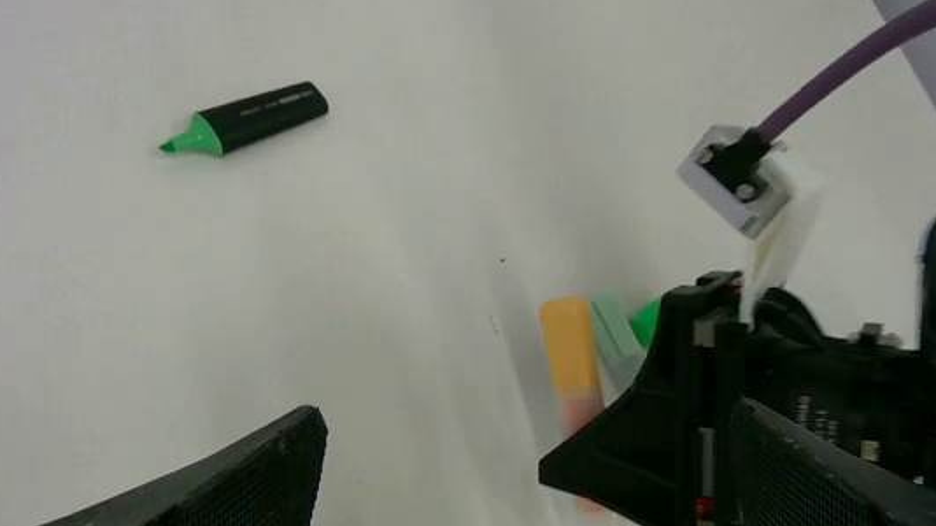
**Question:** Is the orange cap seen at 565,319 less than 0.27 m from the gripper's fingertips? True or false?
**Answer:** true

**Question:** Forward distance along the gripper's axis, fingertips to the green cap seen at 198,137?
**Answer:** 0.236 m from the fingertips.

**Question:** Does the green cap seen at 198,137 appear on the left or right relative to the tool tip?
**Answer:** Left, that's it.

